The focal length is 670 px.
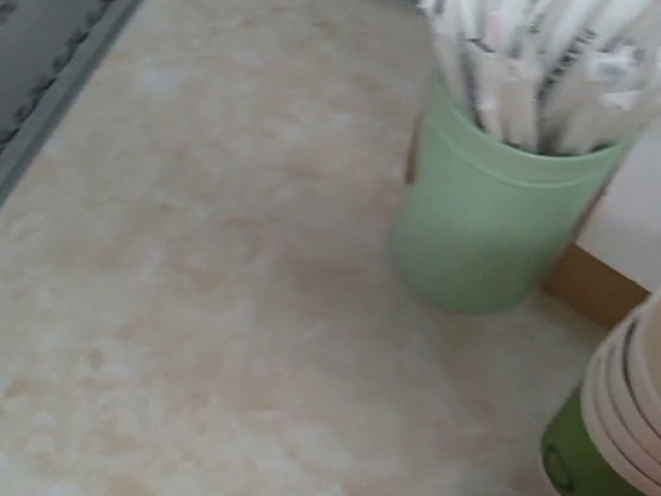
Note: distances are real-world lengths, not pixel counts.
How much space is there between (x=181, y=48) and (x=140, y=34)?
0.04 metres

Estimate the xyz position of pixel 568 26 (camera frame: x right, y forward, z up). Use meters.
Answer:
(0.116, 0.334, 0.108)

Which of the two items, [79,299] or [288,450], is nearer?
[288,450]

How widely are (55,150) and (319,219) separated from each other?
0.20 metres

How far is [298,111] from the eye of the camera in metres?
0.52

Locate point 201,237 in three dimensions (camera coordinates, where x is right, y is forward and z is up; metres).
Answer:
(-0.086, 0.454, 0.006)

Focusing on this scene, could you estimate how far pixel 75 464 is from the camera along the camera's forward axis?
370 mm

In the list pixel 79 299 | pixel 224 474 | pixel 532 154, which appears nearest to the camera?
pixel 532 154

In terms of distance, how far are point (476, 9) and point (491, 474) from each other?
25.2 cm

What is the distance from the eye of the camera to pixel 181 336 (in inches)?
16.35

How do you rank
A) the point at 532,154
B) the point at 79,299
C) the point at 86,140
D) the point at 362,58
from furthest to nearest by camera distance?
the point at 362,58
the point at 86,140
the point at 79,299
the point at 532,154

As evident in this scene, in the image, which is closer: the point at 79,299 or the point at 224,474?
the point at 224,474

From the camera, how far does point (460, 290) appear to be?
41.3 centimetres

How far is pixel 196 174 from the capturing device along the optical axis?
481mm

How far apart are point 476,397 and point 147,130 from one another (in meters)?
0.30

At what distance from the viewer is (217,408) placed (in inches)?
15.44

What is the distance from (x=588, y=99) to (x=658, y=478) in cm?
15.8

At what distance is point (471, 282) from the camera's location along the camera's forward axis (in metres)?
0.40

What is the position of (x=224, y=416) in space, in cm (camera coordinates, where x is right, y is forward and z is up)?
(-6.3, 39.0, -9.9)

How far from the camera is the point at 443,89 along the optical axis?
320 mm

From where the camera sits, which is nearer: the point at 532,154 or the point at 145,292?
the point at 532,154

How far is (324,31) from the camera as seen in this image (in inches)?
22.30

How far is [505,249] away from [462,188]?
5.0 cm
